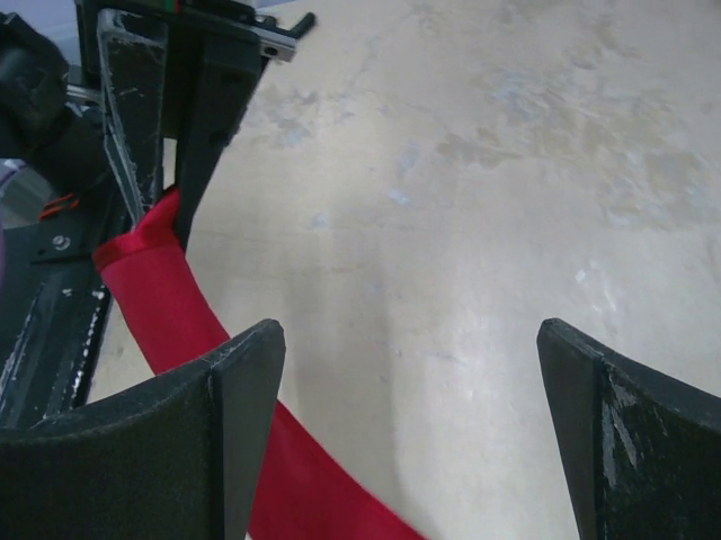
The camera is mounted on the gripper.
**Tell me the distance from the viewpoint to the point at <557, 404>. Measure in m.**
0.128 meters or so.

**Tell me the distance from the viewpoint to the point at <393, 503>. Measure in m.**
0.294 meters or so.

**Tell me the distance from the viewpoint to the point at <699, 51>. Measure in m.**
0.404 meters or so.

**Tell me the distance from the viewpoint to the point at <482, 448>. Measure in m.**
0.294 meters or so.

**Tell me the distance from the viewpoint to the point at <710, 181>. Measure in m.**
0.340 meters or so.

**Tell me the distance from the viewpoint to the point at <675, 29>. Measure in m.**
0.424 meters or so.

